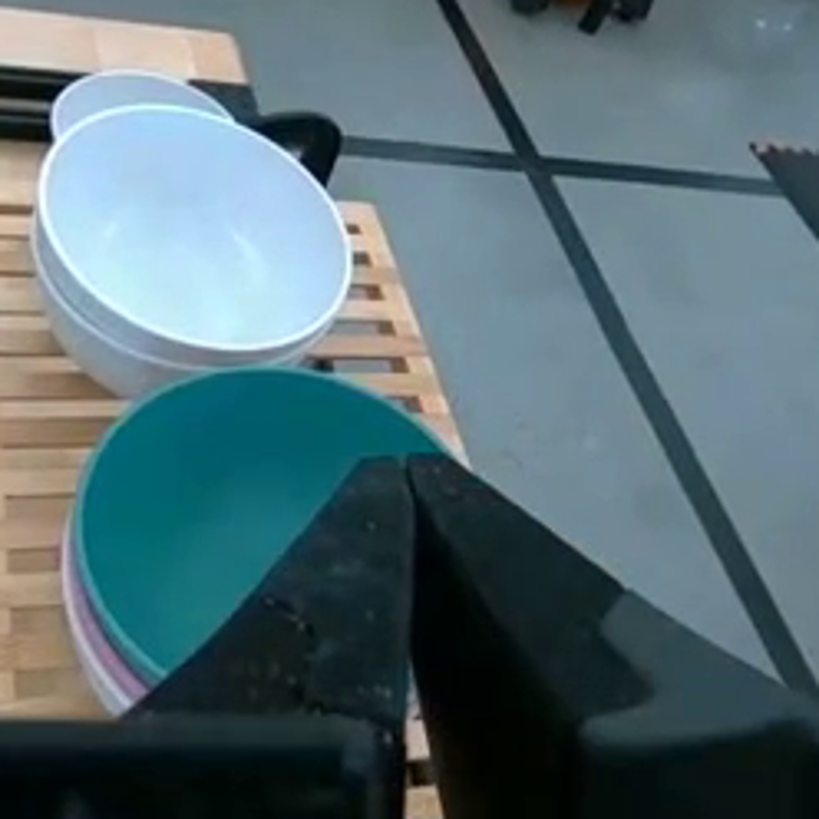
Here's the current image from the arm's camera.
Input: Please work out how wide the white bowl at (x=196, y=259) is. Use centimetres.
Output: 14.6 cm.
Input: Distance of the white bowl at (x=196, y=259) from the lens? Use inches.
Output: 21.3 in.
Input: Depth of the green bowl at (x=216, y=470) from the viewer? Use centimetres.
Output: 42.2 cm.
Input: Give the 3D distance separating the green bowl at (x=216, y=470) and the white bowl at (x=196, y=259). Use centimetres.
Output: 14.9 cm.
